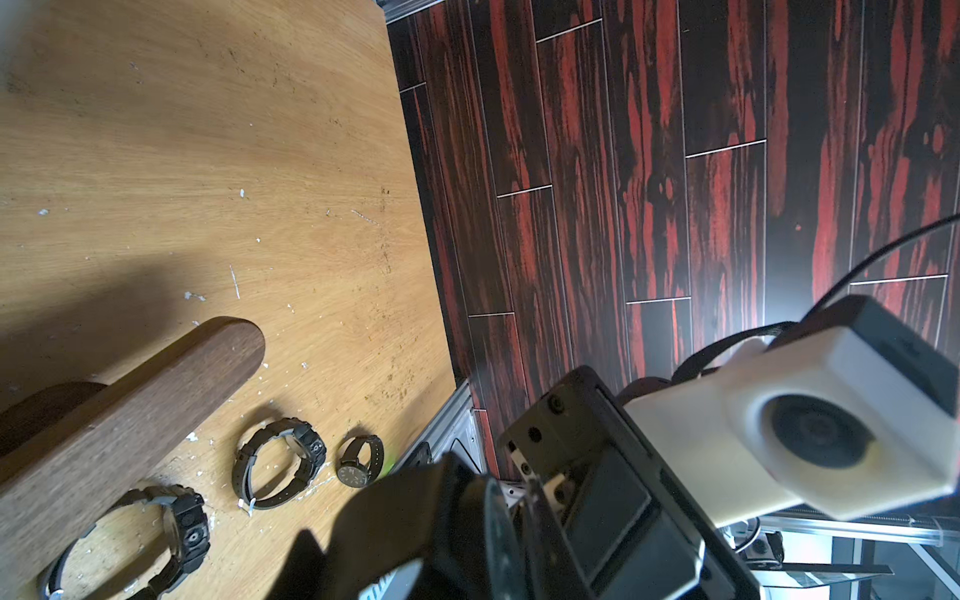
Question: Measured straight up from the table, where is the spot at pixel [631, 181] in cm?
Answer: 39.2

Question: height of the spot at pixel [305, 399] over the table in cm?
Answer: 0.0

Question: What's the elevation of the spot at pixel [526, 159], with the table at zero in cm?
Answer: 21.3

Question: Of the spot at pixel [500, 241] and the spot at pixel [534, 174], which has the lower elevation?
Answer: spot at pixel [500, 241]

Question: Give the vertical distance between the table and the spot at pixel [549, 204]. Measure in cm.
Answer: 24.6

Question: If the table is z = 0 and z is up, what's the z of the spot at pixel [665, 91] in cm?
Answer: 45.1

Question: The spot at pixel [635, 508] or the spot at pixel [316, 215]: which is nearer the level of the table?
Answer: spot at pixel [316, 215]

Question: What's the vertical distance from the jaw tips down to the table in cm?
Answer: 31.3

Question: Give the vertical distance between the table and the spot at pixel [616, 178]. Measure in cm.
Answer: 36.8

